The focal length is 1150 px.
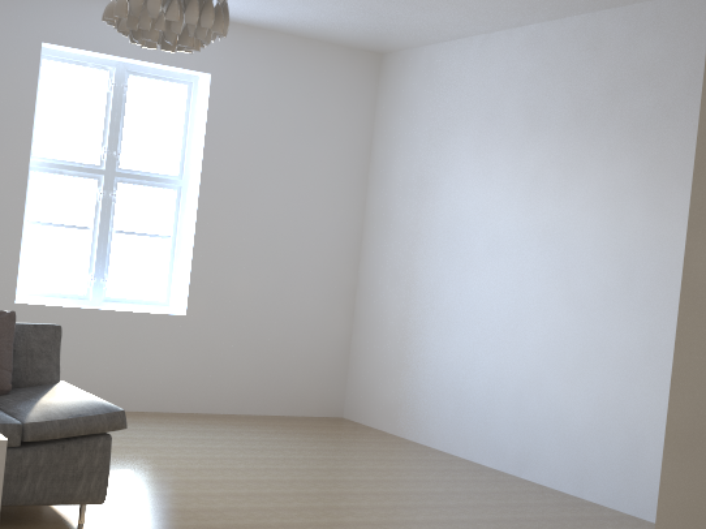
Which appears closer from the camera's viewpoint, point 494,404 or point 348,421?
point 494,404

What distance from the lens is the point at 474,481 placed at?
263 inches

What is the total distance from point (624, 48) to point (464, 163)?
1.56m

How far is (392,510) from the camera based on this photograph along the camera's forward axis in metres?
5.63

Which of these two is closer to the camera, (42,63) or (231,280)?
(42,63)

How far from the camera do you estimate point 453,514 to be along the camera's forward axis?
570cm

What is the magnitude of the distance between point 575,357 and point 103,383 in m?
3.22

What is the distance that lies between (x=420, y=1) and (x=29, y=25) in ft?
8.38

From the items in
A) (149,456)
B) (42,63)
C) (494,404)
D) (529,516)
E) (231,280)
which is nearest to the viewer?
(529,516)

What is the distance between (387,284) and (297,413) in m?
1.19

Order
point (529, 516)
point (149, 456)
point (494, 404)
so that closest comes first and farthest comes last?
point (529, 516)
point (149, 456)
point (494, 404)

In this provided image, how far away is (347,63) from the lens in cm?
868

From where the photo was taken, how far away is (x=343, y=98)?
8.68 m

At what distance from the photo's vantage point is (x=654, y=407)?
609 centimetres

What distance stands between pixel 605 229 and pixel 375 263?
8.01 ft

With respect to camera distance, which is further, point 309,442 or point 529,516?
point 309,442

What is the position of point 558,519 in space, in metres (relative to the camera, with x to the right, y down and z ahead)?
(1.04, 1.29, 5.85)

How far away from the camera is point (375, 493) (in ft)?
19.7

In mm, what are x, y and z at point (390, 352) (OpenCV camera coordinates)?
(267, 635, 8339)

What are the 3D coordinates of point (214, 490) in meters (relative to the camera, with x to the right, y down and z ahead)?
(-0.68, 1.11, 5.64)

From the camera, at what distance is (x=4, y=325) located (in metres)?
5.13

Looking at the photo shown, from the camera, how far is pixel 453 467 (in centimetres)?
710

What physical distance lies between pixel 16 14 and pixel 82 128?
90cm
